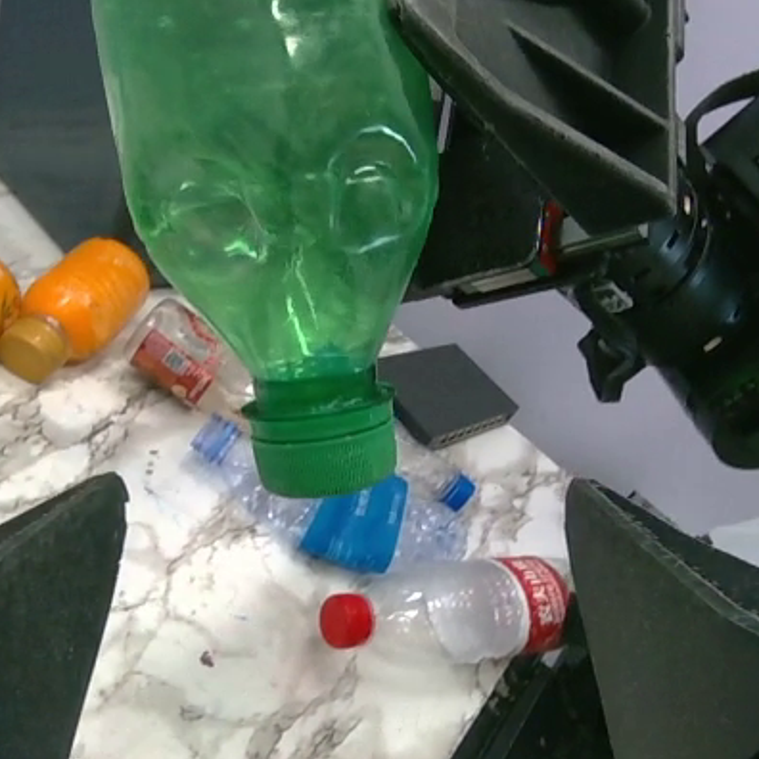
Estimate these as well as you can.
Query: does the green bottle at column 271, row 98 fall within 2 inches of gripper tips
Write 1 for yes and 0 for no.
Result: 0
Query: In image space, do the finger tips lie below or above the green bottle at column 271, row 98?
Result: below
